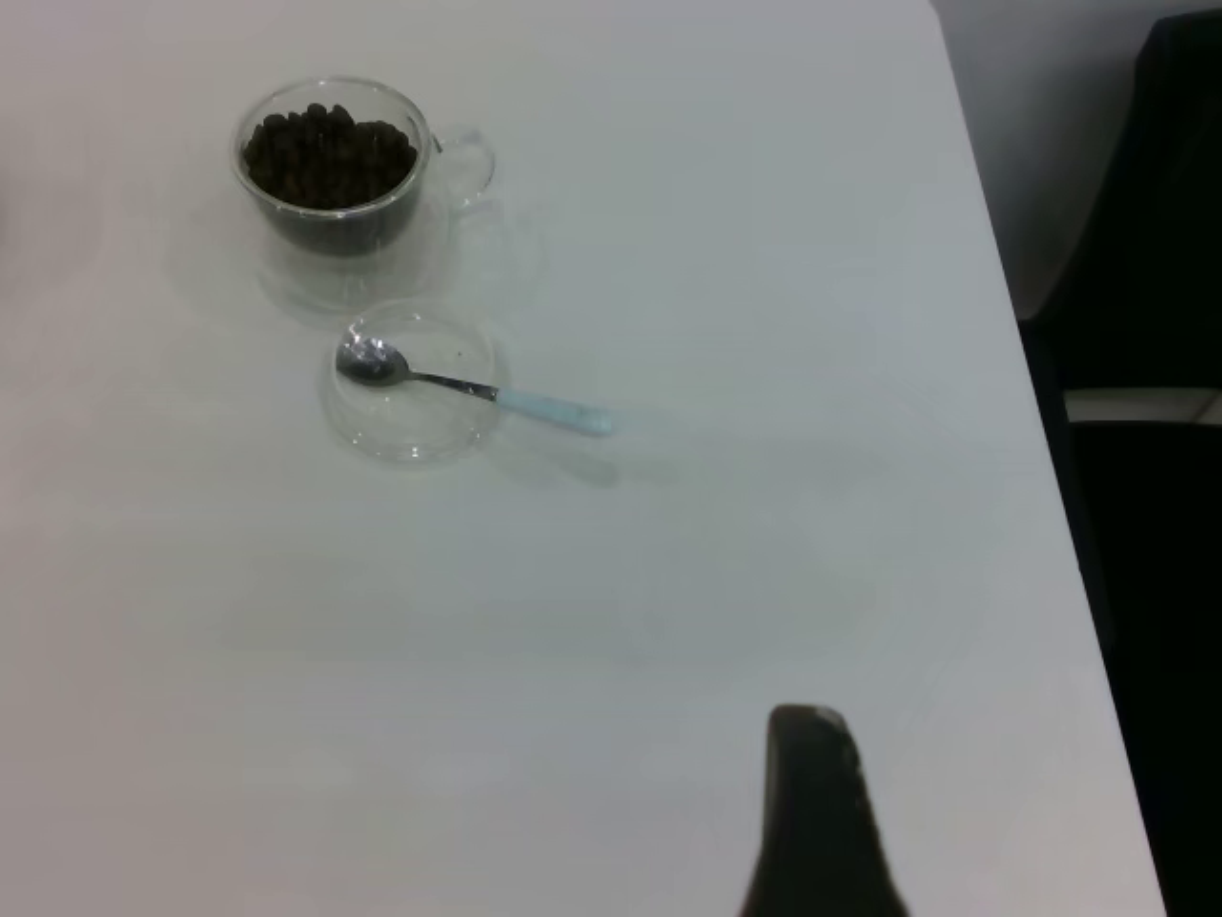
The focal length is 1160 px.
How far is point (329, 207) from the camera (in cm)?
51.5
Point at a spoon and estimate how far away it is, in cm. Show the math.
Location: (371, 362)
Edge pixels: (336, 354), (610, 414)
Size in the image = √((610 − 336)² + (414 − 354)²) = 280 px
Physical size ≈ 13.3 cm
Distance from the camera = focal length × physical size / size in the image = 1160 × 13.3 / 280 = 55.1 cm
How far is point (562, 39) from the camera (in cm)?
67.8
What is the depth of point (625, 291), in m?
0.587
